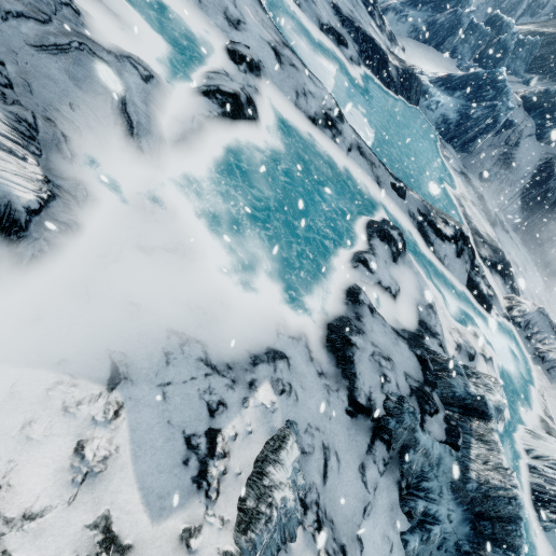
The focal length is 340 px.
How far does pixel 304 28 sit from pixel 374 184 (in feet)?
25.1

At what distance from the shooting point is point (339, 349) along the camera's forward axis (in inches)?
204

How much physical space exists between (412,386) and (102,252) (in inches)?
195

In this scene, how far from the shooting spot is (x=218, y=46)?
7350 mm

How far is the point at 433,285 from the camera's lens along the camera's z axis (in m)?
10.3

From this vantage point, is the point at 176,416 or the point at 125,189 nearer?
the point at 176,416

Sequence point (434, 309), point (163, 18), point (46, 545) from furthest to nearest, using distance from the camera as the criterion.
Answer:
point (434, 309)
point (163, 18)
point (46, 545)

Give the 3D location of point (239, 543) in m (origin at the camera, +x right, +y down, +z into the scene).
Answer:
(-0.31, 2.18, 2.93)

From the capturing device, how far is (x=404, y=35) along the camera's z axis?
33.8m

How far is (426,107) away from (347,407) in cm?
2838

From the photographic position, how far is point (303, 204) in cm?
731

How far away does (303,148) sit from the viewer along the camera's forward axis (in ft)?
27.1

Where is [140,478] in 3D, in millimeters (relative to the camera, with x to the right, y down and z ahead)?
(-1061, 1558, 2787)

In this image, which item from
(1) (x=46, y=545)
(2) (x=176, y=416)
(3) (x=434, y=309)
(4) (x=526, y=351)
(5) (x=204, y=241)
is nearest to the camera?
(1) (x=46, y=545)

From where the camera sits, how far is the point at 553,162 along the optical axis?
30062mm

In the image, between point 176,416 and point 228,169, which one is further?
point 228,169

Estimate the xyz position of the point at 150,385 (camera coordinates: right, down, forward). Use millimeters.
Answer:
(-1143, 960, 3198)

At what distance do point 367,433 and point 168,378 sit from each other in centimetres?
293

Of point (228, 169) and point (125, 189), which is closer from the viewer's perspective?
point (125, 189)

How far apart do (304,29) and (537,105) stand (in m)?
30.2

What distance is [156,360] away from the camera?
3373 mm

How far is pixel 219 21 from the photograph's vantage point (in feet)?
24.7

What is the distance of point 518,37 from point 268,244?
168 feet
